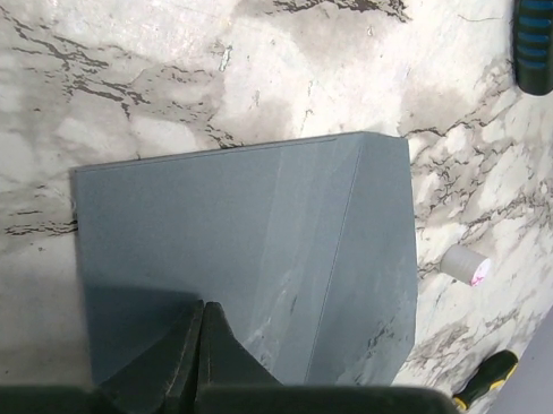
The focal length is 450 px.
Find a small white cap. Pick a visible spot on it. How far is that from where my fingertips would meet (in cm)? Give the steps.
Where the fingertips would meet: at (203, 311), depth ~ 14.9 cm
Small white cap: at (466, 265), depth ~ 26.3 cm
Ahead = object depth - fingertip depth = 26.3 - 14.9 = 11.4 cm
Right of the fingertips ~ 15.1 cm
Down from the fingertips ~ -1.3 cm
Distance = sqrt(ahead**2 + right**2 + down**2) = sqrt(11.4**2 + 15.1**2 + (-1.3)**2) = 19.0 cm
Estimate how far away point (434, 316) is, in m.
0.311
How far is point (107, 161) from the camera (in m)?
0.110
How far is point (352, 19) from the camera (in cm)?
13.8
